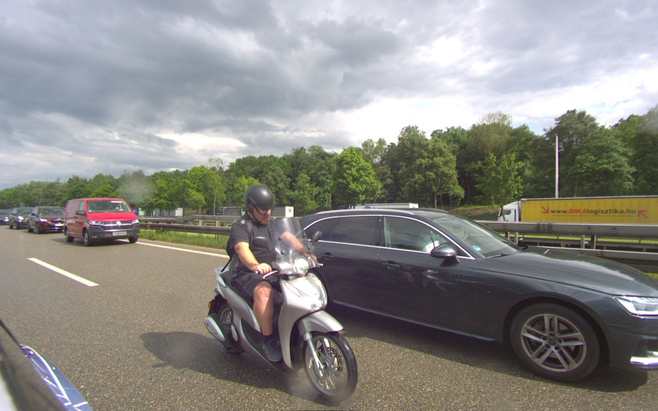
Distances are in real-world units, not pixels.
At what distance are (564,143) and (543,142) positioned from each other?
3468 millimetres

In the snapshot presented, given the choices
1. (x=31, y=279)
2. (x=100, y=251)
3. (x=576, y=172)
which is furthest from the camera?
(x=576, y=172)

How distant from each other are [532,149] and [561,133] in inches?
343

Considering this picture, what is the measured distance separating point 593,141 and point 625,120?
2269 centimetres

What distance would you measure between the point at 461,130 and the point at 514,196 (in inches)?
1713

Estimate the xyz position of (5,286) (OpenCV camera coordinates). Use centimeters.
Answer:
(-630, 157, 676)

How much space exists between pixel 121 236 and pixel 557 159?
49.7 metres

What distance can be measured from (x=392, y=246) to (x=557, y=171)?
163 feet

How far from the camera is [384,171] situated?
73.1 m

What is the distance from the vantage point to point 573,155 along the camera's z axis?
154ft

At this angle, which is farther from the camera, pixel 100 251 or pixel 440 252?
pixel 100 251

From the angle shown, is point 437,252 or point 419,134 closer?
point 437,252

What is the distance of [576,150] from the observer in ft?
153

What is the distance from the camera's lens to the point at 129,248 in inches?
530

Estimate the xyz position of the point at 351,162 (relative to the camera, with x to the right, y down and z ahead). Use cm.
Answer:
(360, -533, 4468)

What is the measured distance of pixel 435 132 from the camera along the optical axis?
7149cm

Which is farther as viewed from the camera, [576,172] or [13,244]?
[576,172]

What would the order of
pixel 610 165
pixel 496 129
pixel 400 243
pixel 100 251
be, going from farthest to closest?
pixel 496 129 → pixel 610 165 → pixel 100 251 → pixel 400 243

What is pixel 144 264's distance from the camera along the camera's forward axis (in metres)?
9.21

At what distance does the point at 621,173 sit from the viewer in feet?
133

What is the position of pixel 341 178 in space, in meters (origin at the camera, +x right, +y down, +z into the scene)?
(2.30, -3.36, 45.67)

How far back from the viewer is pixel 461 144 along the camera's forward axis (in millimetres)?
67842

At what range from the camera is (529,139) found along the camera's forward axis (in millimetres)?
56278
